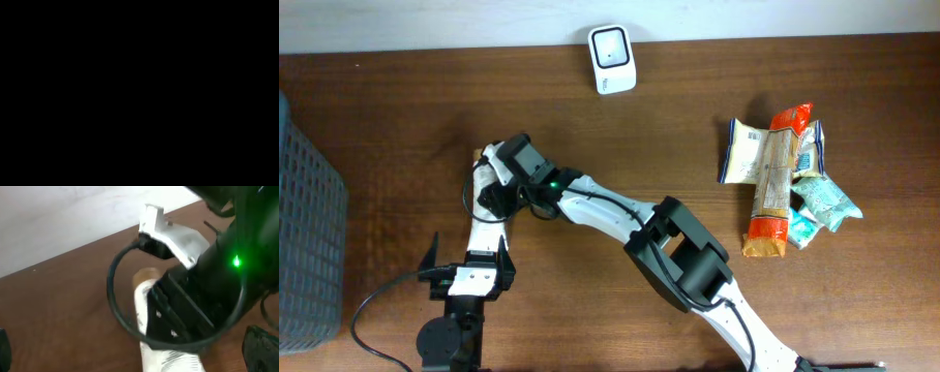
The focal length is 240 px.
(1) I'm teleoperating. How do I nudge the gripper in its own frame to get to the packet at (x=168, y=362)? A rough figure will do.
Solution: Move 0.04 metres right, 0.11 metres down and 0.08 metres forward.
